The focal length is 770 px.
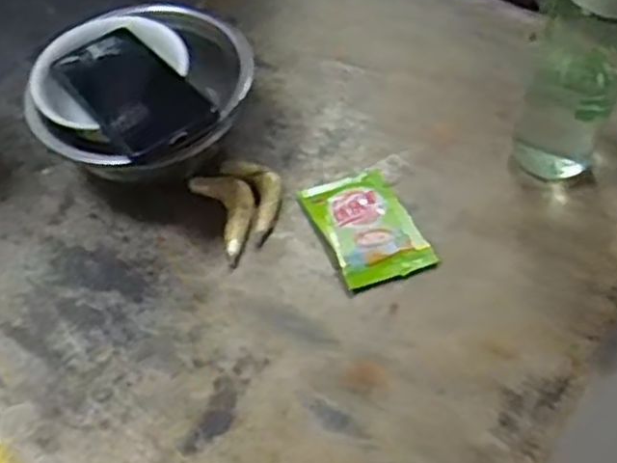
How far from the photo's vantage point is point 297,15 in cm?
83.2

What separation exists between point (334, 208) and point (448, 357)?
158 millimetres

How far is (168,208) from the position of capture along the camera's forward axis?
65.6cm

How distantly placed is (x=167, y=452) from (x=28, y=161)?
31.6cm

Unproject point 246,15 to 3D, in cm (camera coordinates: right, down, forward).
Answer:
(-6.7, -22.5, 83.2)

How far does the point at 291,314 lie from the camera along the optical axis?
59.2cm

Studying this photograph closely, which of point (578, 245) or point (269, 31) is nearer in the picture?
point (578, 245)

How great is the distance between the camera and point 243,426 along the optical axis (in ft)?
1.730

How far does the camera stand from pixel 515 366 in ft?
1.875

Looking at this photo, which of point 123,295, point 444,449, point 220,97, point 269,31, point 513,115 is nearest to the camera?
point 444,449

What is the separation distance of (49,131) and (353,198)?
0.254 m

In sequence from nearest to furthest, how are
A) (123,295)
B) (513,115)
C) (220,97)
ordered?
1. (123,295)
2. (220,97)
3. (513,115)

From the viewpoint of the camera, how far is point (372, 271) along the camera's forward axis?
1.986ft

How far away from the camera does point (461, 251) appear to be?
0.630m

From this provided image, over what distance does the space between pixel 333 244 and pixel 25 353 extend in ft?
0.831

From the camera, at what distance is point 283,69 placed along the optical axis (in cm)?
77.5

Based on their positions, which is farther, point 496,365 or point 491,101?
point 491,101

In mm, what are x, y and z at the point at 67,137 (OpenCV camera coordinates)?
(-195, -75, 622)

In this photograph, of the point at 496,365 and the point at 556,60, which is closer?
the point at 496,365

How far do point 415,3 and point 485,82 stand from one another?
0.133 metres

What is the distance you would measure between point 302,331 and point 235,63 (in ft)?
0.771

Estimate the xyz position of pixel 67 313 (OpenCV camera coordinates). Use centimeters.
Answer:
(-18.8, 6.5, 58.9)

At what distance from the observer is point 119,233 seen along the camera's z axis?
63.6 cm
